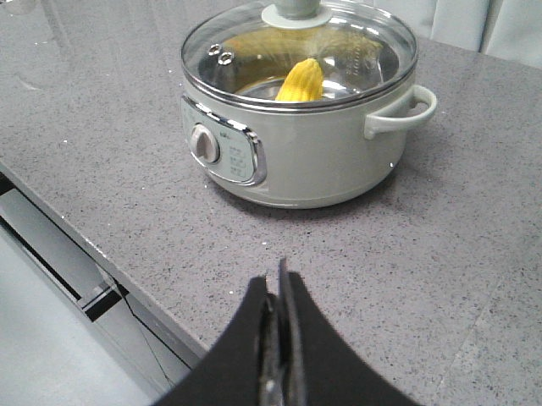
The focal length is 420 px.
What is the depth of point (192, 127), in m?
0.409
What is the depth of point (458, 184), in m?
0.465
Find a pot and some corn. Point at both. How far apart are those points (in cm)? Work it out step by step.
Pot: at (315, 152), depth ≈ 36.8 cm
Corn: at (301, 86), depth ≈ 46.1 cm
Gap in the image plane ≈ 8.2 cm
Depth gap = 46.1 - 36.8 = 9.3 cm
Total distance = √(gap in the image plane² + depth gap²) = √(8.2² + 9.3²) = 12.4 cm
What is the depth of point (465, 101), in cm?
58.5
